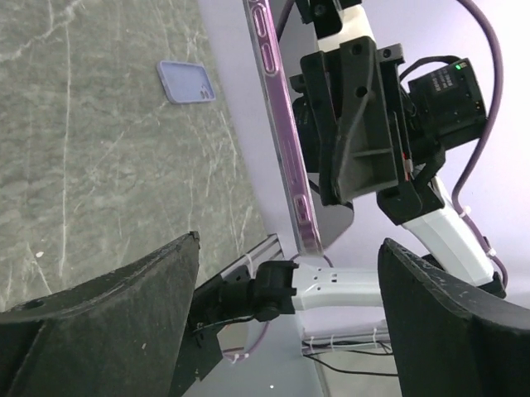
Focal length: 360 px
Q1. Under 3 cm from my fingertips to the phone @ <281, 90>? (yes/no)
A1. No

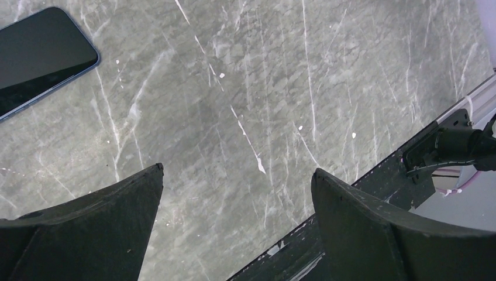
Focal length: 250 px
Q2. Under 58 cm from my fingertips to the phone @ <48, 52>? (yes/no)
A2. Yes

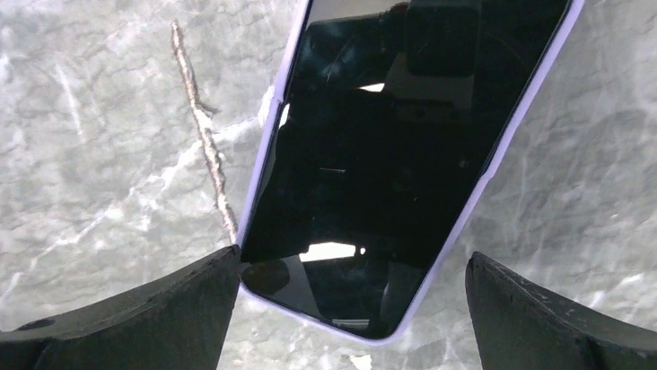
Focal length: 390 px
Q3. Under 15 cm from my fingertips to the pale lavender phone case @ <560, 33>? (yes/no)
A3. Yes

